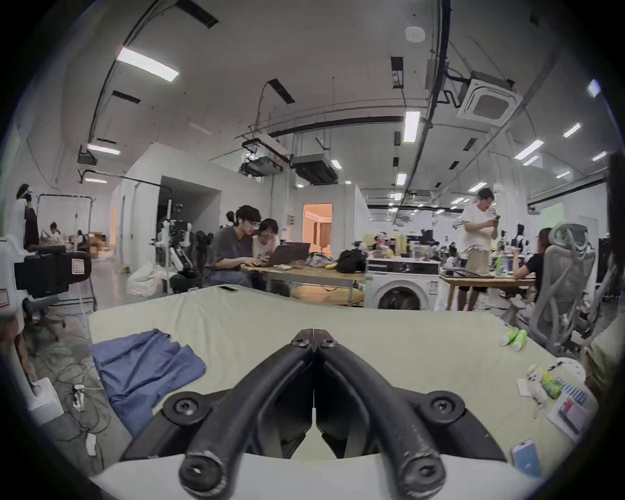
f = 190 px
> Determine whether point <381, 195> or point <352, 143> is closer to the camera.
Point <352, 143>
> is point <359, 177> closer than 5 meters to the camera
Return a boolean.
False
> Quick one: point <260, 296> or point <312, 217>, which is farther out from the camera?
Point <312, 217>
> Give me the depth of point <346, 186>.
6.25 meters
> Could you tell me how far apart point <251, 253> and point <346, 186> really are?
5.40 meters
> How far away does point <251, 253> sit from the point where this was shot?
1.72 meters
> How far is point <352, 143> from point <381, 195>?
2.83 meters
